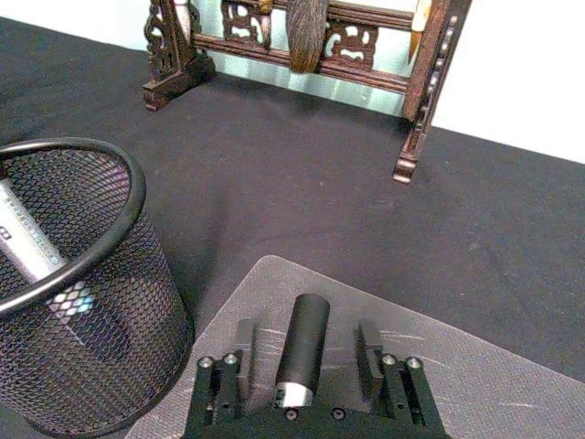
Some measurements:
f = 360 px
the point at (x=50, y=69) or the dark marker @ (x=303, y=343) in front: dark marker @ (x=303, y=343)
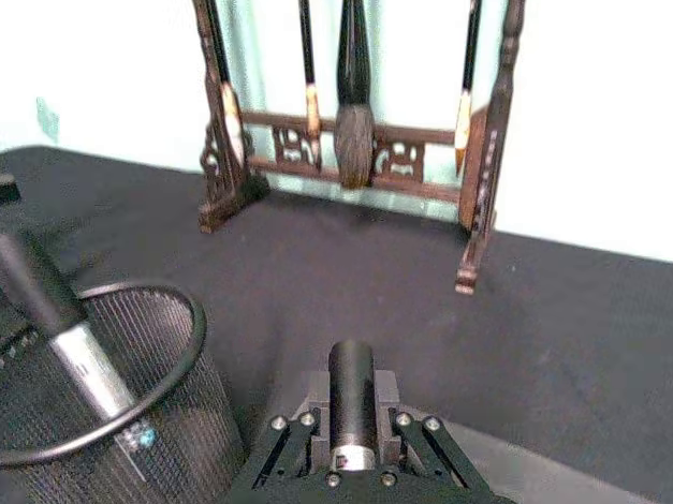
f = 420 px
the point at (x=172, y=355) or the point at (x=190, y=271) in front: point at (x=172, y=355)
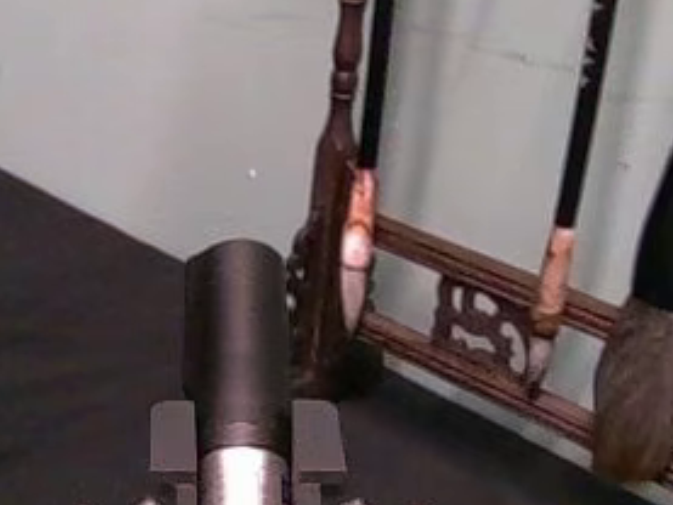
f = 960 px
the point at (x=598, y=263) or the marker @ (x=239, y=423) in front: marker @ (x=239, y=423)
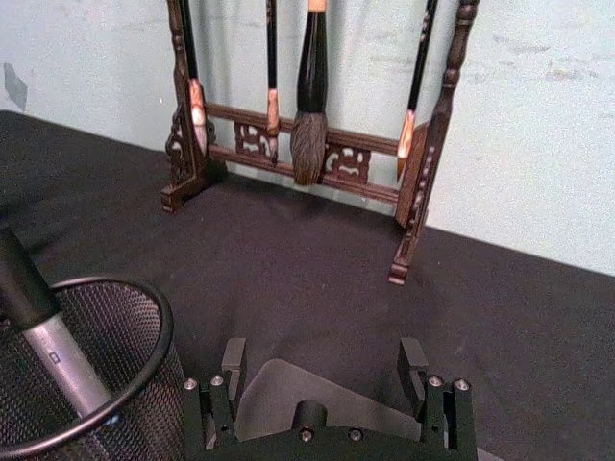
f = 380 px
the point at (x=139, y=295) or the holder @ (x=167, y=330) in front: holder @ (x=167, y=330)
